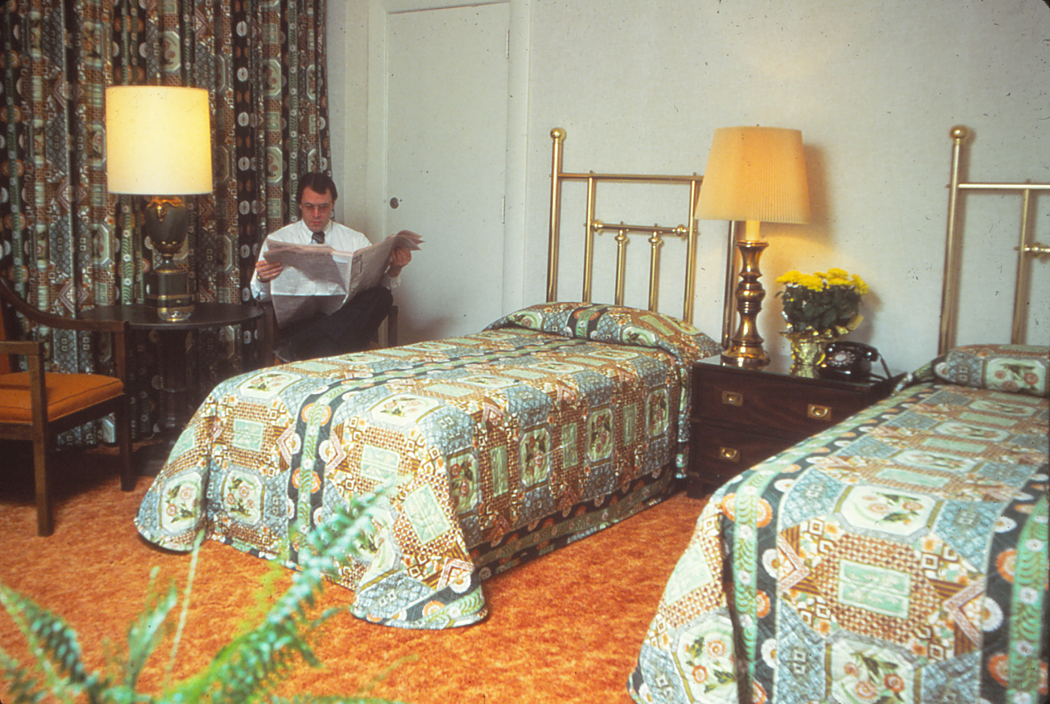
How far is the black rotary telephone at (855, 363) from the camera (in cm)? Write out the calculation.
Edges: (819, 369), (890, 373)
Physical size parallel to the image plane ≈ 21.9 cm
Apparent size = √((890 - 819)² + (373 - 369)²) = 71 px
Focal length ≈ 910 px
Distance = focal length × physical size / apparent size = 910 × 21.9 / 71 = 280.7 cm
